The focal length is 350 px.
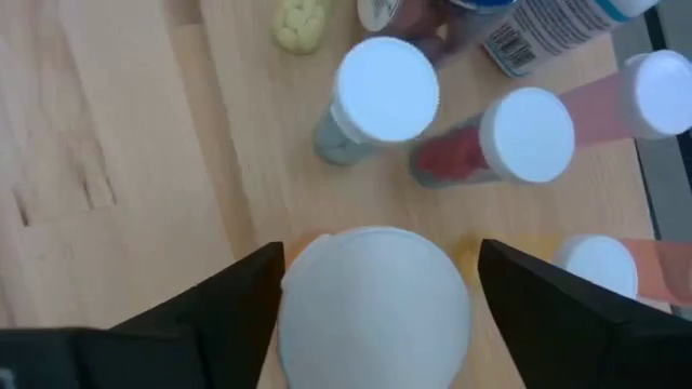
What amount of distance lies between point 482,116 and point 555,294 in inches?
2.02

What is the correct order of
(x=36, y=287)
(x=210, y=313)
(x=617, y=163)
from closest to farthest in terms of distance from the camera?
(x=210, y=313) → (x=36, y=287) → (x=617, y=163)

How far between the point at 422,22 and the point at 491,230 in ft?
0.32

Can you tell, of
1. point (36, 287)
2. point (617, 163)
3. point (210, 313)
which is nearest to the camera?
point (210, 313)

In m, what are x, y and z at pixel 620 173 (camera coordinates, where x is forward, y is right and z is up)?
(0.178, 0.138, 0.011)

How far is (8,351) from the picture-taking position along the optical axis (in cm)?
3.5

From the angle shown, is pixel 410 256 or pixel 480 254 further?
pixel 480 254

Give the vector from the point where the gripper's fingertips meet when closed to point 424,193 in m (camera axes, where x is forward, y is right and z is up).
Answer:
(0.044, 0.022, 0.019)

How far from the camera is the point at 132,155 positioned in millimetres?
169

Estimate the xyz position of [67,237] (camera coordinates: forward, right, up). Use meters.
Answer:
(0.161, -0.132, -0.019)

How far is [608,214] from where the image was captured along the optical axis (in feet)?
0.57

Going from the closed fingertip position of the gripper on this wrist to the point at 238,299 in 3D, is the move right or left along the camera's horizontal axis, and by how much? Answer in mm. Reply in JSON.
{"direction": "left", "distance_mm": 34}

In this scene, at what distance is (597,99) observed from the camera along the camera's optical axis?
0.12 metres

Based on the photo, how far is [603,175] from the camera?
175 mm

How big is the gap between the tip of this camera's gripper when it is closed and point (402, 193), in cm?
4.8

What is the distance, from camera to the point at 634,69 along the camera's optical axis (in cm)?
10.6

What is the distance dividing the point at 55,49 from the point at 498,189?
21.8cm

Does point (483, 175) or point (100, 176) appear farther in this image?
point (100, 176)

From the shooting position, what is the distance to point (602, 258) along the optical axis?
99 millimetres

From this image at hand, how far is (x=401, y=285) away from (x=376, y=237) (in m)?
0.01

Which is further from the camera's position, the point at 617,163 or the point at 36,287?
the point at 617,163

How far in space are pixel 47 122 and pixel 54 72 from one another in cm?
2.4

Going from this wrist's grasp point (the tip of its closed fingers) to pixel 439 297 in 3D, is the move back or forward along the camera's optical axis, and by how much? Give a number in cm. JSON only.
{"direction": "back", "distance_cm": 2.8}

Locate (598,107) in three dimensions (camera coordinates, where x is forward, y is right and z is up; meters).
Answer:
(0.117, 0.083, 0.030)

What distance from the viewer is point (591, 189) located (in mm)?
174

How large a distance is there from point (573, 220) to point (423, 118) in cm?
12.7

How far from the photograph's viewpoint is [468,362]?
15.5cm
